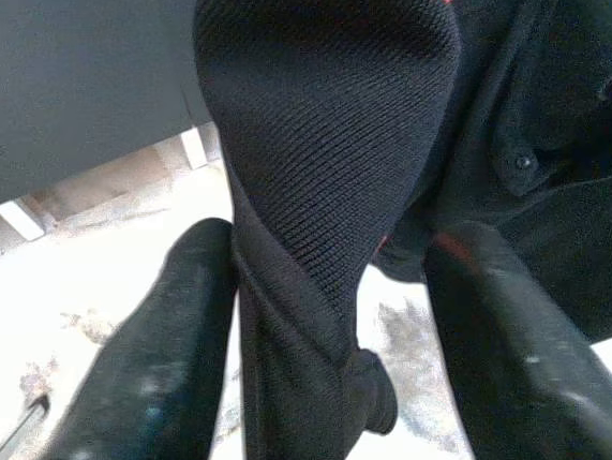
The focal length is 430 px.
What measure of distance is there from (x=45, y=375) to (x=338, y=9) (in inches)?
35.22

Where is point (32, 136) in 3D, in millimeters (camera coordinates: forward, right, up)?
(643, -411, 141)

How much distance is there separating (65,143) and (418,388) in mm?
719

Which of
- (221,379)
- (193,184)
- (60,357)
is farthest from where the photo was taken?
(193,184)

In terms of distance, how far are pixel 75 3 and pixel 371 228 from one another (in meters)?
0.613

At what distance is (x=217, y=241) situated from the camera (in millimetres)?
81

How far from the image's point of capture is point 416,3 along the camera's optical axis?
0.069 m

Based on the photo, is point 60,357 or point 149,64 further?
point 60,357

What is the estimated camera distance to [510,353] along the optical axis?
0.063 m

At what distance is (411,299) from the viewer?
83.9 cm

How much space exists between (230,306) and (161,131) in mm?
748

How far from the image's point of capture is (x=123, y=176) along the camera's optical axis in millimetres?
1004

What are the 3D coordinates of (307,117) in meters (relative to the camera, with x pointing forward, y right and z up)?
(0.068, 0.000, 0.018)

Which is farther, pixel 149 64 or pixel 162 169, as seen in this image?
pixel 162 169

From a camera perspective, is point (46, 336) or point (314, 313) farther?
point (46, 336)

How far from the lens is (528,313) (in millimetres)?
65

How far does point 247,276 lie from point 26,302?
0.951 m

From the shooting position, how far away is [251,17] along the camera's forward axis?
73 mm

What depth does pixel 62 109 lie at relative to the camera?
632 millimetres

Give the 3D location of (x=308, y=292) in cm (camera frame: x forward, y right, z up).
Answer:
(7.0, 0.0, -1.0)

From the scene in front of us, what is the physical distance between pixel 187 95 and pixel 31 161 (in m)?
0.267

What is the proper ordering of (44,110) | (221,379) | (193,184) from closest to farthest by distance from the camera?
(221,379)
(44,110)
(193,184)

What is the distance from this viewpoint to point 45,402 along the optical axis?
0.740 metres
